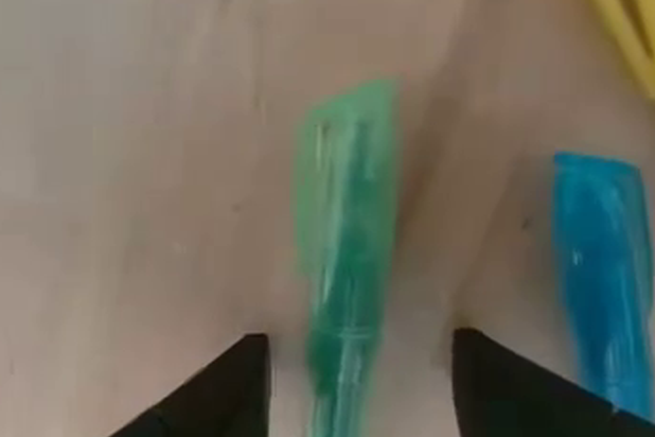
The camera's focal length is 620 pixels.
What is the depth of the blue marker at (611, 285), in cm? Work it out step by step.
Actual size: about 1.4 cm
Endpoints: (559, 289), (651, 283)
Size in the image = sqrt((651 - 559)^2 + (289 - 283)^2) = 92 px
Depth = focal length * actual size / size in the image = 620 * 1.4 / 92 = 9.4 cm
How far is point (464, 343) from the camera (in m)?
0.10
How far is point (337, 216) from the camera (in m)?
0.10
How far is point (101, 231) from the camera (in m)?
0.10
